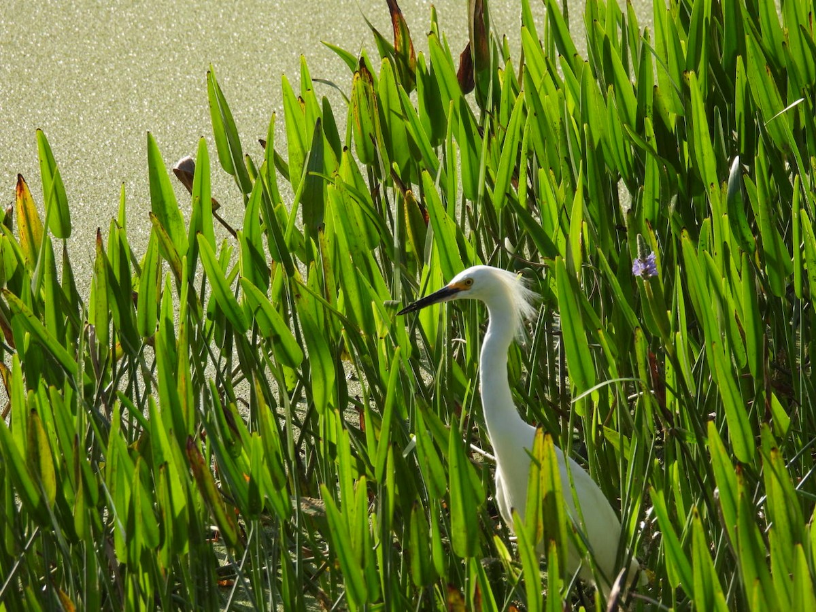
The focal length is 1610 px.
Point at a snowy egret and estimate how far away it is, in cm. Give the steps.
Location: (519, 432)
Endpoints: (462, 273), (607, 596)
Size in pixels = √((607 - 462)² + (596 - 273)²) = 354 px
Real size ≈ 43.8 cm
Depth = focal length · real size / size in pixels = 1610 · 43.8 / 354 = 199.2 cm
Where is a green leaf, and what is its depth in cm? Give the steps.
Location: (574, 330)
Endpoints: (559, 257), (585, 389)
Size in pixels = √((585 - 559)² + (389 - 257)²) = 135 px
Real size ≈ 14.0 cm
Depth = focal length · real size / size in pixels = 1610 · 14.0 / 135 = 167.0 cm
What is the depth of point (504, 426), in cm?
199.3
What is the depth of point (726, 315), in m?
1.665
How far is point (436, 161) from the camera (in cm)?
208.4
